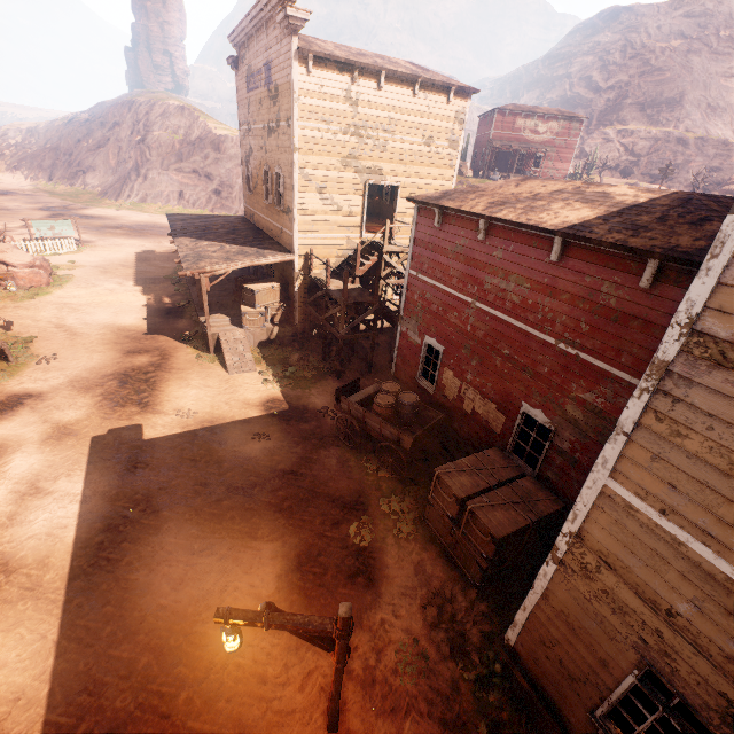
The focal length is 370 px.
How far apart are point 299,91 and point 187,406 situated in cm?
1192

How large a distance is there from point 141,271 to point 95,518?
70.8 ft

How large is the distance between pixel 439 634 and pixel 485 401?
17.5 feet

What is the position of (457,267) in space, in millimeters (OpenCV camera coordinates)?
(2451, -2701, 9992)

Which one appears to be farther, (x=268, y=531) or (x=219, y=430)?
(x=219, y=430)

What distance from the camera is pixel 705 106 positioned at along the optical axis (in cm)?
5528

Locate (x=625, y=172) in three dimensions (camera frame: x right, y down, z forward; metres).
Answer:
(36.23, -27.23, 51.41)

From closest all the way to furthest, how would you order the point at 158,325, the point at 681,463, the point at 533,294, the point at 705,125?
the point at 681,463 < the point at 533,294 < the point at 158,325 < the point at 705,125

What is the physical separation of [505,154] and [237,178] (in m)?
36.8

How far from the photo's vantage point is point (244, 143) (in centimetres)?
2044

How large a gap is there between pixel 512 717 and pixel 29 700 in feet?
25.9

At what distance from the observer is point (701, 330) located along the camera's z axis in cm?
325

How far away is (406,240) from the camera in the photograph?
18.1 meters

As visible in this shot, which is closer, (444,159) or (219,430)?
(219,430)

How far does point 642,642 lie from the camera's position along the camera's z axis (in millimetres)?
4172

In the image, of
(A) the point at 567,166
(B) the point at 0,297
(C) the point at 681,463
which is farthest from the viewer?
(A) the point at 567,166

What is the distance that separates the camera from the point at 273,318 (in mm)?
17297

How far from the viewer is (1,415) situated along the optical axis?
37.9 feet

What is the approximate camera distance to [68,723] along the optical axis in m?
5.69

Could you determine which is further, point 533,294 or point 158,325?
point 158,325

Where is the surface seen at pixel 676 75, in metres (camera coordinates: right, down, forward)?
(47.35, -44.71, 56.22)

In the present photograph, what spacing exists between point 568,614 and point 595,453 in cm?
340

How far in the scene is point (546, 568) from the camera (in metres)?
5.18
